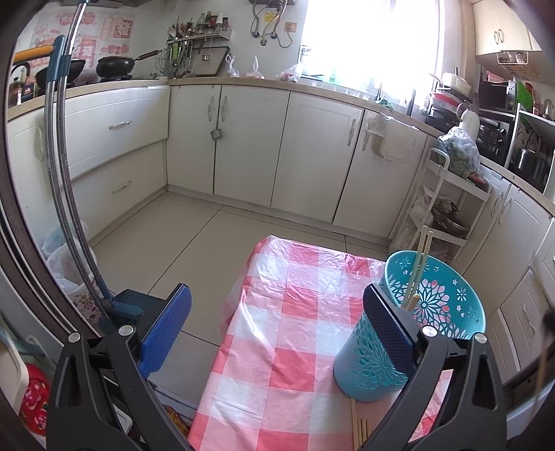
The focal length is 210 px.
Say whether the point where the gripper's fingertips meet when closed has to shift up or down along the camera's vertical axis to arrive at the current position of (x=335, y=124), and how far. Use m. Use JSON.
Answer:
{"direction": "up", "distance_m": 0.518}

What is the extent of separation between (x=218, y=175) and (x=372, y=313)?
1.218m

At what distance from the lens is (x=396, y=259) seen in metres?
0.193

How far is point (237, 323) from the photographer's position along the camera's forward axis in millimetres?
256

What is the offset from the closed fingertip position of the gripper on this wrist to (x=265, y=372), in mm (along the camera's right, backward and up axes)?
(-13, -78, -139)

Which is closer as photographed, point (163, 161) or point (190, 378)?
point (190, 378)

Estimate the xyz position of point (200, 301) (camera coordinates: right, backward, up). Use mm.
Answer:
(-286, -734, -287)

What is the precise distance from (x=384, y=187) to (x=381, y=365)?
1.038 meters

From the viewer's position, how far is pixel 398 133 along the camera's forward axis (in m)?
0.742

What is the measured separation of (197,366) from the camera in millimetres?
526

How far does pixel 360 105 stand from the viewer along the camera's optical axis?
838mm

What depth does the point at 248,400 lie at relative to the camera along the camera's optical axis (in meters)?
0.175

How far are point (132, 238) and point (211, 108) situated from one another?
799 mm

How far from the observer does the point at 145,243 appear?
91.8 centimetres

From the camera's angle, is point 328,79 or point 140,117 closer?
point 140,117

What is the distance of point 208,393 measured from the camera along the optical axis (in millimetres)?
171

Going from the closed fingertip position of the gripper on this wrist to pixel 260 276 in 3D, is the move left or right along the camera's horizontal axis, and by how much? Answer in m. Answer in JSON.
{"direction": "left", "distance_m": 0.026}

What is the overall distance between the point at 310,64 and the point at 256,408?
1.755 meters

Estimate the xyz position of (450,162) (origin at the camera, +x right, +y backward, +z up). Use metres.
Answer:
(0.742, -0.654, 0.269)

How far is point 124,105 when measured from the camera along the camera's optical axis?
2.215 ft

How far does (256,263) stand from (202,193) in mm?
1061

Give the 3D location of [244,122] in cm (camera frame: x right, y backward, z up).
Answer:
(-16.6, -100.2, 52.7)

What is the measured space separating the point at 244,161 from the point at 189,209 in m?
0.445

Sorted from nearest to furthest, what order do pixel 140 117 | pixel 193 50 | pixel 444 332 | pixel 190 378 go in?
pixel 444 332
pixel 190 378
pixel 140 117
pixel 193 50

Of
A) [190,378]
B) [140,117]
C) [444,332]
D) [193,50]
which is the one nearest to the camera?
[444,332]

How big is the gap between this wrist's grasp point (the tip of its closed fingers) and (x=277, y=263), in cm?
24.2

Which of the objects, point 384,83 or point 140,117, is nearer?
point 140,117
